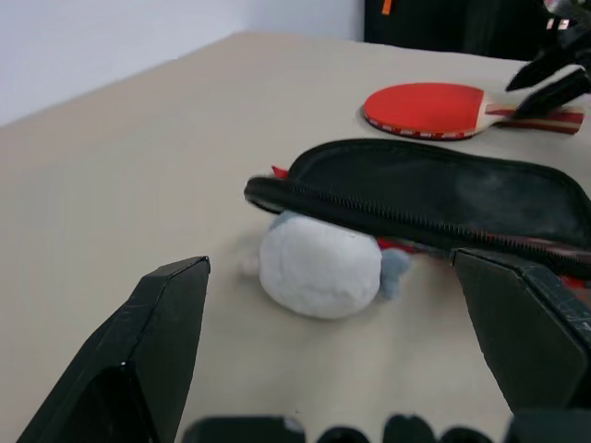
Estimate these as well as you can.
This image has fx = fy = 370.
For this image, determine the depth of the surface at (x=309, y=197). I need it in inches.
5.2 in, roughly.
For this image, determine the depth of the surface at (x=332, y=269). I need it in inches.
7.7 in, roughly.
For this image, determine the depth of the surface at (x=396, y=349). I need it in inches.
8.3 in, roughly.
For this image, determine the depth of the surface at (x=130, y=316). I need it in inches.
2.6 in, roughly.
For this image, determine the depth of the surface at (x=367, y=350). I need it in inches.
8.3 in, roughly.
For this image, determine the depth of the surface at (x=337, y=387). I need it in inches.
7.7 in, roughly.
